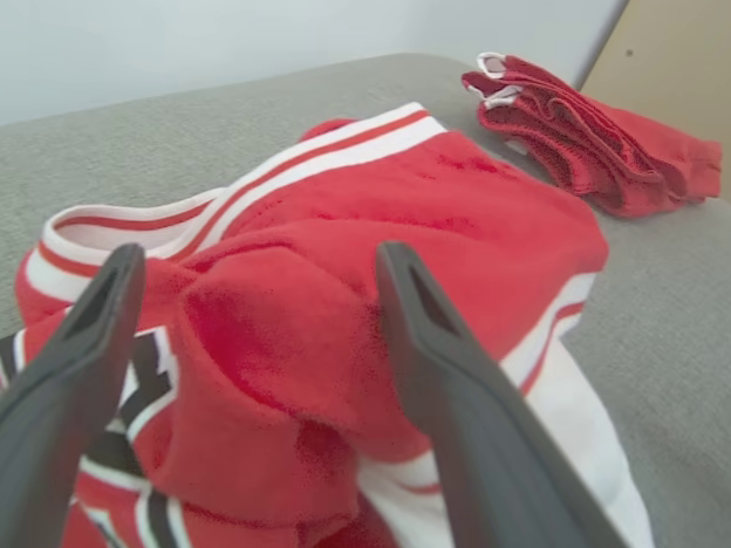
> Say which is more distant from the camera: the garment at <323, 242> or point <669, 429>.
Point <669, 429>.
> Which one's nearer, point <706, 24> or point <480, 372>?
Point <480, 372>, by the look of it.
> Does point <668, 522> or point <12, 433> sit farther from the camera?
The more distant is point <668, 522>.
